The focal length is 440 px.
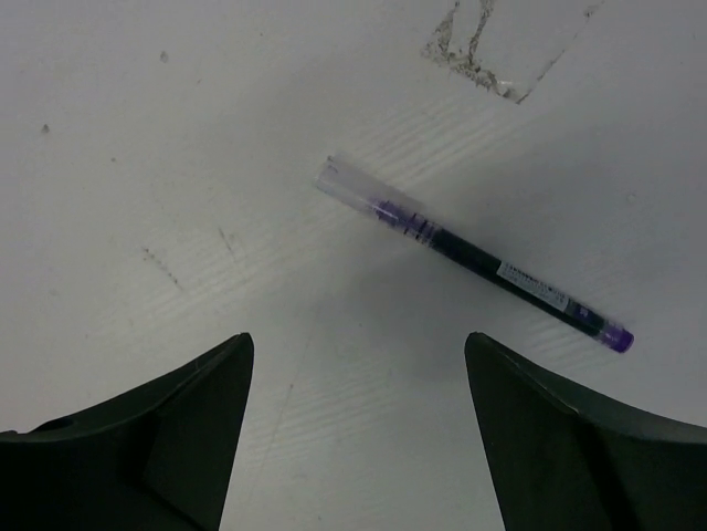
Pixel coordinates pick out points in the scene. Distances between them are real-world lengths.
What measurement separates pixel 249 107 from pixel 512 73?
0.109 metres

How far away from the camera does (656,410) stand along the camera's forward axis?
17.6 centimetres

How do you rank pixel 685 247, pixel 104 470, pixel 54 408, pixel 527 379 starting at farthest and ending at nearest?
pixel 54 408
pixel 685 247
pixel 527 379
pixel 104 470

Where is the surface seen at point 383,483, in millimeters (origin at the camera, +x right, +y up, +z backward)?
(10, -102, -209)

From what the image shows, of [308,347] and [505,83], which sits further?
[308,347]

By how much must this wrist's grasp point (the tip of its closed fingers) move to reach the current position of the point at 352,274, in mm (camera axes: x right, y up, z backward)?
(-3, 17, -43)

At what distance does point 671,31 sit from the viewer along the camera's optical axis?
0.151m

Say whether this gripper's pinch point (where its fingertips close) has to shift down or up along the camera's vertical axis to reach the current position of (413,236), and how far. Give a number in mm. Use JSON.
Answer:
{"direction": "up", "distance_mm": 33}

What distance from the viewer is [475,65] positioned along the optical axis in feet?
0.545

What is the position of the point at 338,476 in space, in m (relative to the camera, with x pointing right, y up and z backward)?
(-0.012, -0.101, -0.214)

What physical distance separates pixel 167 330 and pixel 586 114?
8.30 inches

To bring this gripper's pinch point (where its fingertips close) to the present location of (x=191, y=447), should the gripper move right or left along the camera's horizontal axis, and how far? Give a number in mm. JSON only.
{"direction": "left", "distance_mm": 36}

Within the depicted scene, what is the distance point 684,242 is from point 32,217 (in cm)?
30.1

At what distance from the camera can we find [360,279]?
192 mm

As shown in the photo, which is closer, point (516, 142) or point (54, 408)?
point (516, 142)

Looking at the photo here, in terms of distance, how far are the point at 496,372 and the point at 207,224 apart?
0.147m

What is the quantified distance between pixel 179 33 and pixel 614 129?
184mm

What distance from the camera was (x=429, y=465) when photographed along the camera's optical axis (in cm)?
20.2

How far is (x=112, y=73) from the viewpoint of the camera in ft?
0.654

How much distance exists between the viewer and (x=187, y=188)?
202mm

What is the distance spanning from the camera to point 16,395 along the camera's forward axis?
0.820ft

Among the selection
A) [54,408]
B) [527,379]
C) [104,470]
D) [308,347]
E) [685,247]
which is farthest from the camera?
[54,408]

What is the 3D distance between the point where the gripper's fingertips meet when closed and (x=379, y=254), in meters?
0.047

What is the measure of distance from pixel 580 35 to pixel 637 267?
0.293 feet

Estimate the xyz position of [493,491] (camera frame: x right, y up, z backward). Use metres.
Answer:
(0.060, -0.101, -0.198)

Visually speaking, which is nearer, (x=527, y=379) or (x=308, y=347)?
(x=527, y=379)

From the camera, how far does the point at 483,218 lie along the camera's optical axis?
17.6 centimetres
